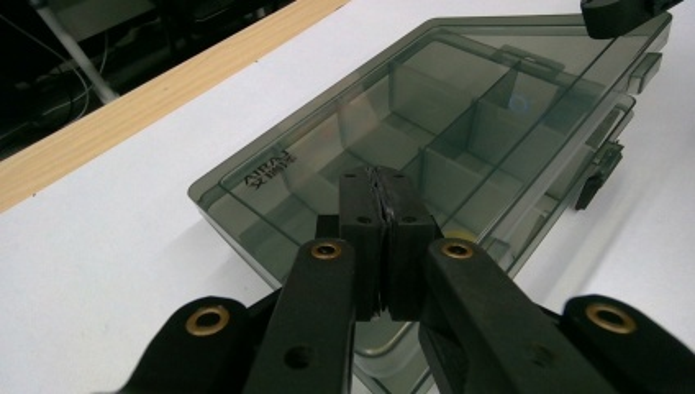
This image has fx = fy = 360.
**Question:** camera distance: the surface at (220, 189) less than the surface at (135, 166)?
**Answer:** Yes

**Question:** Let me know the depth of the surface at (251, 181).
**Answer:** Estimated at 18.3 cm.

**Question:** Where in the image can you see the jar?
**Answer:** I can't find the jar in this picture.

